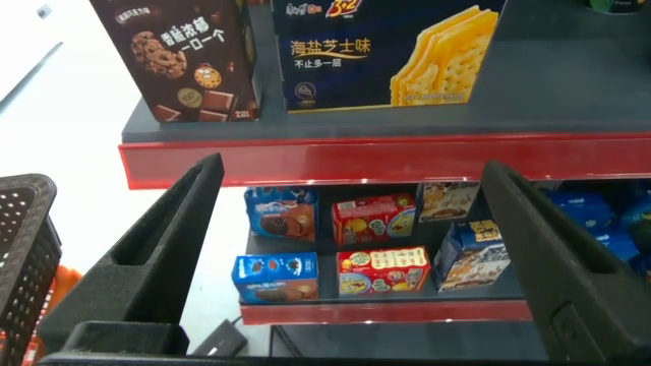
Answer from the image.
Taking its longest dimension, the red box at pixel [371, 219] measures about six inches.
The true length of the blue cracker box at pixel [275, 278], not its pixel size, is five inches.
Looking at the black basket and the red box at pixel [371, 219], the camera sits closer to the black basket.
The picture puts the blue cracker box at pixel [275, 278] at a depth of twenty inches.
